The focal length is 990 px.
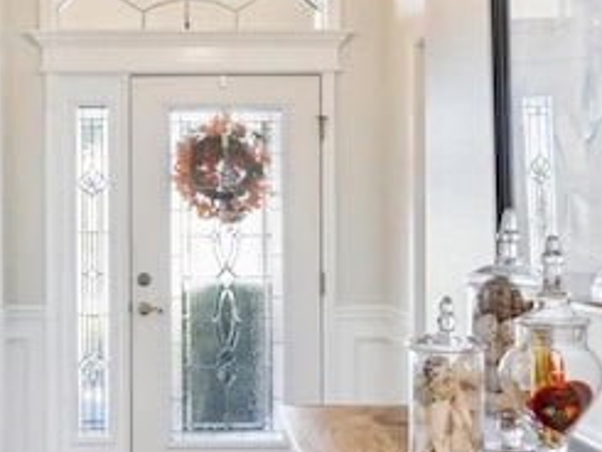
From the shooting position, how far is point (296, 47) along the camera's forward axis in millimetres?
4764

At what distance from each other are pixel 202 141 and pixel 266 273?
2.34 ft

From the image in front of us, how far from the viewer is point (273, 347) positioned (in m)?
4.80

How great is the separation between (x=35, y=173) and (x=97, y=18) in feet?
2.71

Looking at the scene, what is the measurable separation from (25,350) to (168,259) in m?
0.80

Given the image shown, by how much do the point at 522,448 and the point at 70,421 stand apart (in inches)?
131

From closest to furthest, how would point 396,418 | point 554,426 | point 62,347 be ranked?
point 554,426 → point 396,418 → point 62,347

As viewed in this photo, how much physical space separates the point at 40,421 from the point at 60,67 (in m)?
1.69

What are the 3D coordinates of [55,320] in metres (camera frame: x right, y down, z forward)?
(-1.17, 0.45, 4.59)

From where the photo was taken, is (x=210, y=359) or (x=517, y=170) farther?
(x=210, y=359)

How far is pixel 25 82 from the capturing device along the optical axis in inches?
182

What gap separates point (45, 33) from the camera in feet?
15.0

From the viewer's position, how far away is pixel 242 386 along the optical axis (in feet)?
15.7

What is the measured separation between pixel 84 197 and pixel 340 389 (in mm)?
1534

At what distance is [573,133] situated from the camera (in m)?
1.74

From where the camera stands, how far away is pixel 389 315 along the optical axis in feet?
15.4

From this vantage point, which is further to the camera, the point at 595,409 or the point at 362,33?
the point at 362,33

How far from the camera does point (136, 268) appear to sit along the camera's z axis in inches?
185

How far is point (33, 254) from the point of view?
15.1 ft

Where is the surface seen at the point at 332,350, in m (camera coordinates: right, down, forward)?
(0.15, 0.60, 4.79)

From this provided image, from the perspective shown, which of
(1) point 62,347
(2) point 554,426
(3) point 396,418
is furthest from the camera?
(1) point 62,347

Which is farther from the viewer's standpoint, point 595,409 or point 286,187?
point 286,187

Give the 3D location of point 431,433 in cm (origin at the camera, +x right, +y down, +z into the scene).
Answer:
(20, 32, 153)
